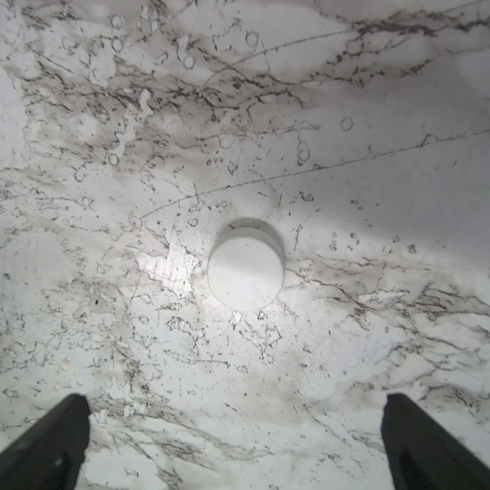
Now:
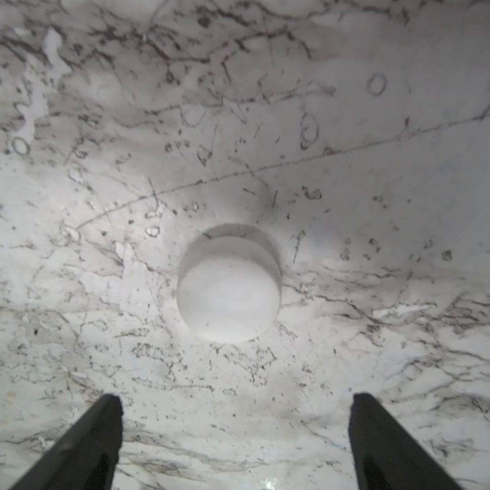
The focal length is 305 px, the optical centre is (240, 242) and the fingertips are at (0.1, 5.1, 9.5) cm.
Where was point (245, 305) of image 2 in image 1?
[258, 279]
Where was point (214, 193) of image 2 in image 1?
[238, 195]
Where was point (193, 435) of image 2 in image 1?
[209, 415]
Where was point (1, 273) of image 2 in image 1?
[81, 251]
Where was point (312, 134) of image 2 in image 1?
[305, 155]
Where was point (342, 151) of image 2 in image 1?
[326, 167]
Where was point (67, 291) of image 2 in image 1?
[126, 268]
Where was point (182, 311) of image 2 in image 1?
[209, 286]
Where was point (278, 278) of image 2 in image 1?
[283, 262]
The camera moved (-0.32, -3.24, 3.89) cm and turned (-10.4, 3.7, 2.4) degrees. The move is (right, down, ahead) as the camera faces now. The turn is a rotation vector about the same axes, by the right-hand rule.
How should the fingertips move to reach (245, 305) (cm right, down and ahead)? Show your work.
Same point in image 1: (258, 279)
Lens distortion: small
Corrected for the turn = (258, 279) rotated by (10.4, -3.7, -2.4) degrees = (239, 223)
Parallax in y = 223 − 305 = -82 px
Pixels from centre = 223 − 242 = -19 px
Depth = (focal length × move down − pixels from centre × move ahead) ÷ parallax = (305 × (-3.24) − (-19) × 3.89) ÷ (-82) = (-988.2 − (-73.91)) ÷ (-82) = -914.29 ÷ (-82) = 11.1 cm
Right of the camera = (x − centre x) × depth ÷ focal length = (245 − 240) × 11.1 ÷ 305 = 0.2 cm
Down from the camera = (y − centre y) × depth ÷ focal length = (305 − 242) × 11.1 ÷ 305 = 2.3 cm
From the fingertips = (right, down, depth) − fingertips = (0.2, 2.3, 11.1) − (0.1, 5.1, 9.5) = (0.1, -2.8, 1.6) cm
Between the fingers? no
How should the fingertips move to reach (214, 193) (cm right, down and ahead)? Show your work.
Same point in image 1: (238, 195)
Lens distortion: small
Corrected for the turn = (238, 195) rotated by (10.4, -3.7, -2.4) degrees = (214, 136)
Parallax in y = 136 − 193 = -57 px
Pixels from centre = 136 − 242 = -106 px
Depth = (focal length × move down − pixels from centre × move ahead) ÷ parallax = (305 × (-3.24) − (-106) × 3.89) ÷ (-57) = (-988.2 − (-412.34)) ÷ (-57) = -575.86 ÷ (-57) = 10.1 cm
Right of the camera = (x − centre x) × depth ÷ focal length = (214 − 240) × 10.1 ÷ 305 = -0.9 cm
Down from the camera = (y − centre y) × depth ÷ focal length = (193 − 242) × 10.1 ÷ 305 = -1.6 cm
From the fingertips = (right, down, depth) − fingertips = (-0.9, -1.6, 10.1) − (0.1, 5.1, 9.5) = (-1.0, -6.7, 0.6) cm
Between the fingers? no
